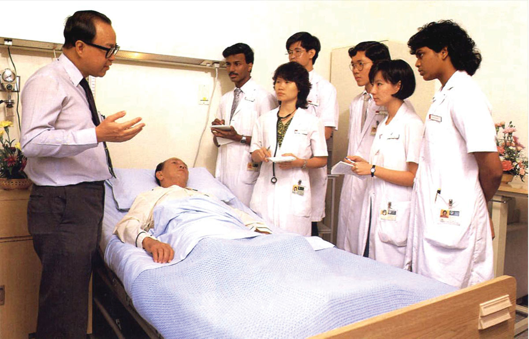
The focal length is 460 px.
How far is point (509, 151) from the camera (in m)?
3.057
